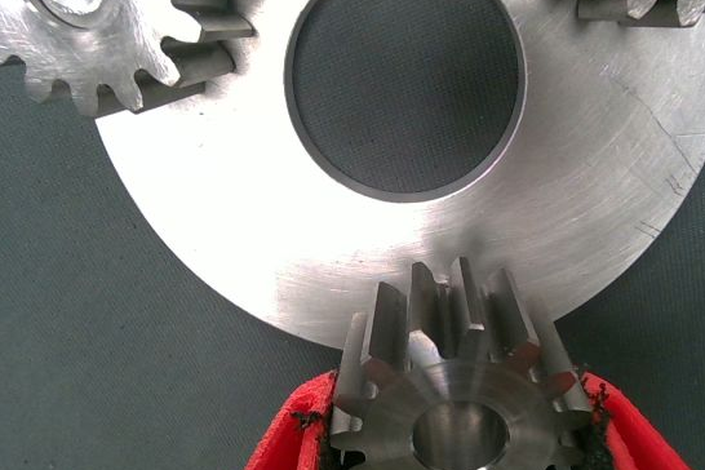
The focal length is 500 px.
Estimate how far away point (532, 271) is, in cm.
12.0
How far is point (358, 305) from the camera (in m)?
0.124
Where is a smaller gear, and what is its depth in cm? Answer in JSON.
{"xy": [459, 404], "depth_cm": 8.2}
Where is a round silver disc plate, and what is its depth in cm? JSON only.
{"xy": [602, 153], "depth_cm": 10.7}
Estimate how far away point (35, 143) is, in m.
0.117
